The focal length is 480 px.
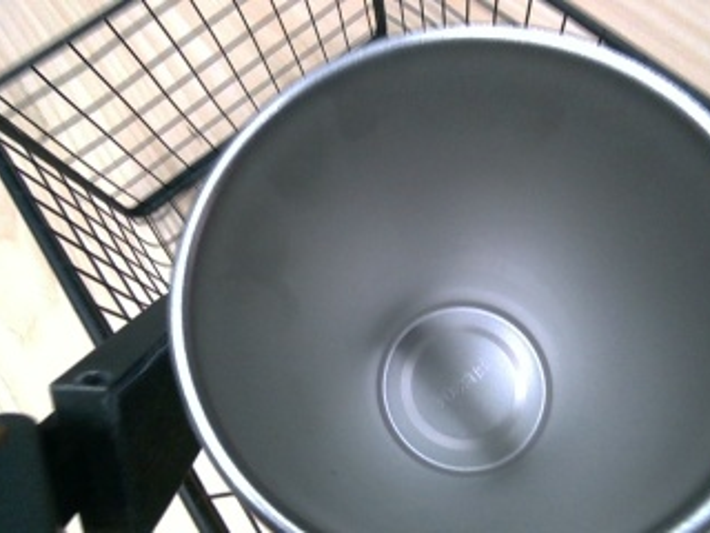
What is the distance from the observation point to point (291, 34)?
24.1 cm

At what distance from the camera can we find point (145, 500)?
0.066 m

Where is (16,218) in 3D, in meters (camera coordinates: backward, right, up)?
(-0.231, -0.154, 0.022)

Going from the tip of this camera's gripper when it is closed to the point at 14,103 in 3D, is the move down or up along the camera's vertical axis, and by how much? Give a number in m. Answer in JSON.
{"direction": "up", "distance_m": 0.090}

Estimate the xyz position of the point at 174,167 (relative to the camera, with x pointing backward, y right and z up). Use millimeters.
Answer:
(-227, -82, 45)

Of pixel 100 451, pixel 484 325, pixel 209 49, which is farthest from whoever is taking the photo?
pixel 209 49

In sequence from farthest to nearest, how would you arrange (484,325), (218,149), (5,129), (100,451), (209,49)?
(209,49) > (218,149) > (5,129) > (484,325) > (100,451)

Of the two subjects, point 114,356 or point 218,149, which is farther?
point 218,149

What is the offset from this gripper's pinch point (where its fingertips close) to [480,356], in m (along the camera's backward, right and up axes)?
(-0.003, 0.013, -0.015)

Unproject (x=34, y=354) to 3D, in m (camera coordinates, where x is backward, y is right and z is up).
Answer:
(-0.204, -0.129, -0.035)

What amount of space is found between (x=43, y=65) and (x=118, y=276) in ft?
0.459

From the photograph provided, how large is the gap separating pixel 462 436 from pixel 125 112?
0.225m

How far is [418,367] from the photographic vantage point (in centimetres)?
11.8

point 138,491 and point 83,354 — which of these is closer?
point 138,491

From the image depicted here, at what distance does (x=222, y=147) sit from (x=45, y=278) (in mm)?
94

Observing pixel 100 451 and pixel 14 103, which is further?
pixel 14 103

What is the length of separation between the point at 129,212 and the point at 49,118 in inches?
3.24

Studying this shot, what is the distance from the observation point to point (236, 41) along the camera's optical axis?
251 millimetres

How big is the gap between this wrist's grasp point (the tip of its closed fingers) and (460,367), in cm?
2.0

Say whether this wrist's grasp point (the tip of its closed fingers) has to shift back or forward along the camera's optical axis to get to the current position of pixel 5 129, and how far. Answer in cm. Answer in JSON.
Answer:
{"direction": "forward", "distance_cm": 4.6}

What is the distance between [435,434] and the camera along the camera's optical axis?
10.9 cm

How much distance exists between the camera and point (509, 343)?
110 mm

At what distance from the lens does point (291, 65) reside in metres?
0.237

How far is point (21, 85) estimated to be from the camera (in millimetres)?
262

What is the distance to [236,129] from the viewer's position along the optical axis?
9.03 inches

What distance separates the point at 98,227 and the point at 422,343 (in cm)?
16.5

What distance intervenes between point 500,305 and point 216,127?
6.86 inches
